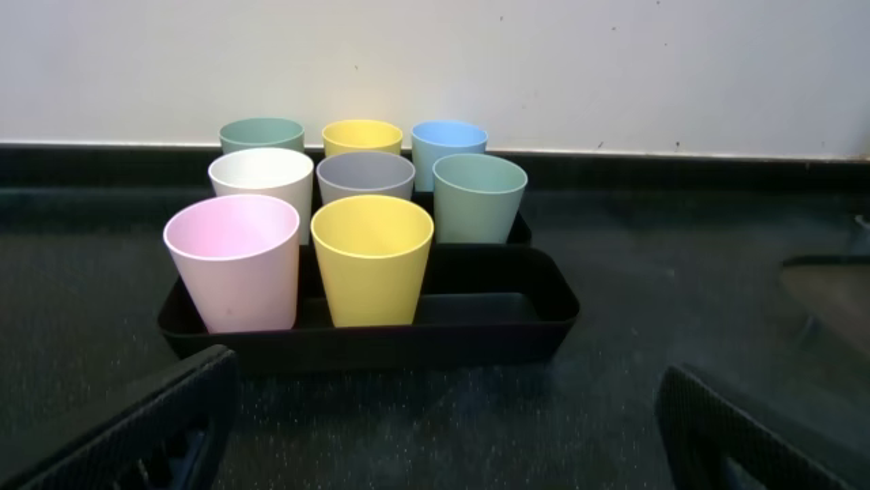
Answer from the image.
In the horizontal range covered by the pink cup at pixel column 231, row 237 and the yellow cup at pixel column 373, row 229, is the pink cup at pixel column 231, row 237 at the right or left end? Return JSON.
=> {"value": "left"}
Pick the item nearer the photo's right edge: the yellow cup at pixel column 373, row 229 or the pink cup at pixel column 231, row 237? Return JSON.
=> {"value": "the yellow cup"}
